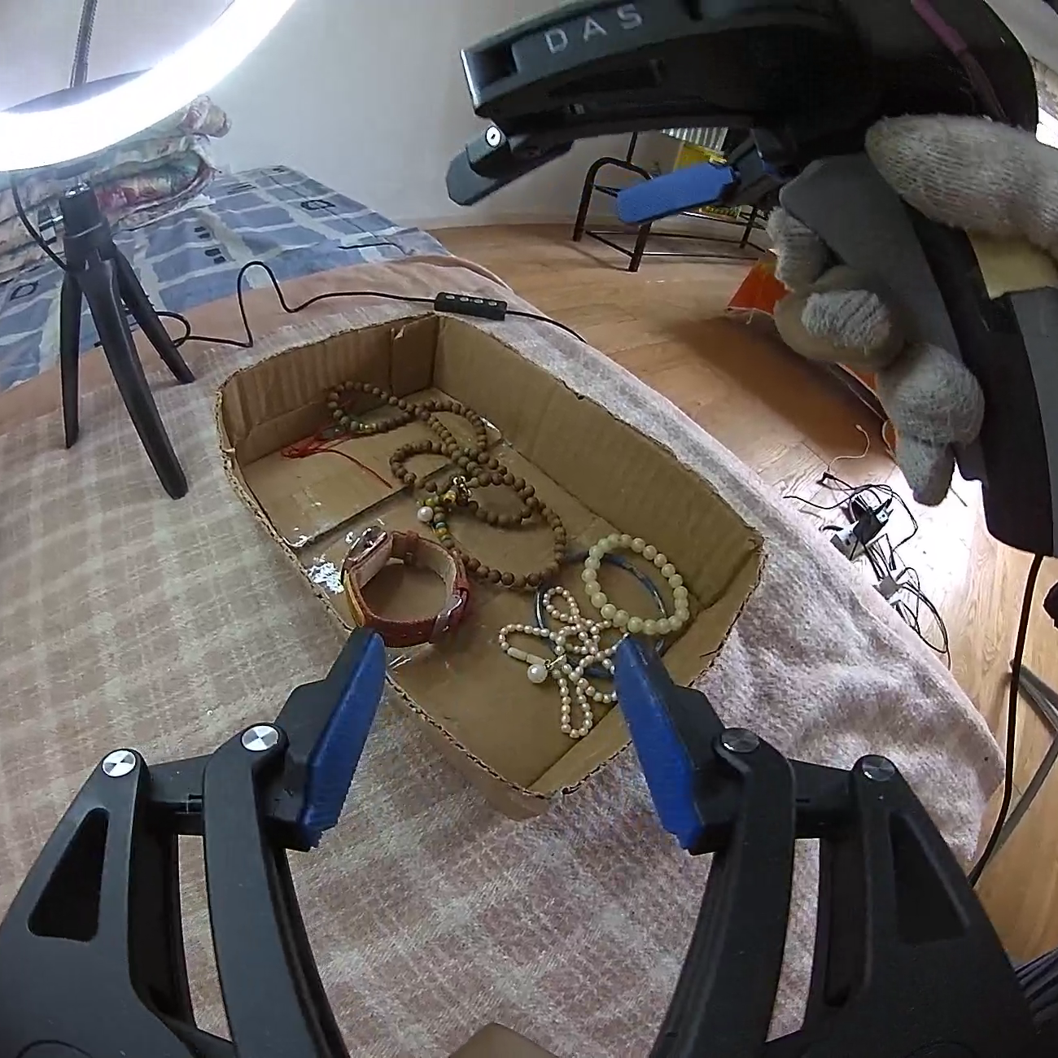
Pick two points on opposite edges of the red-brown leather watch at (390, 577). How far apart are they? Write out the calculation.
Real size ~ 5.8 cm
Edges: (351, 549), (455, 625)
Size in the image = sqrt((455 - 351)**2 + (625 - 549)**2) = 129 px
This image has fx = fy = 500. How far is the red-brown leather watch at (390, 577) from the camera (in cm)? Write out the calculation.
Distance from the camera = focal length * real size / size in the image = 500 * 5.8 / 129 = 22.5 cm
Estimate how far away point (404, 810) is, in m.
0.174
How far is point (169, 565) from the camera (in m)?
0.230
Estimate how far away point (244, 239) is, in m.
0.617
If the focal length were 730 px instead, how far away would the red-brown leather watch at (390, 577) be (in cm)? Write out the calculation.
Distance from the camera = focal length * real size / size in the image = 730 * 5.8 / 129 = 32.8 cm
